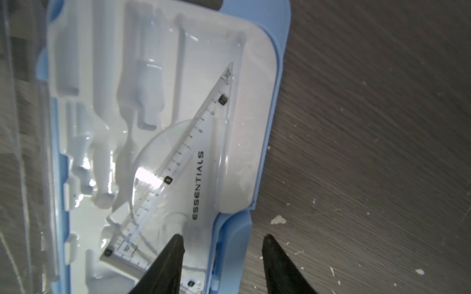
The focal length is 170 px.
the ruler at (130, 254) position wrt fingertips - Left: 2.2 inches, down: 0.1 inches and back: 0.2 inches.
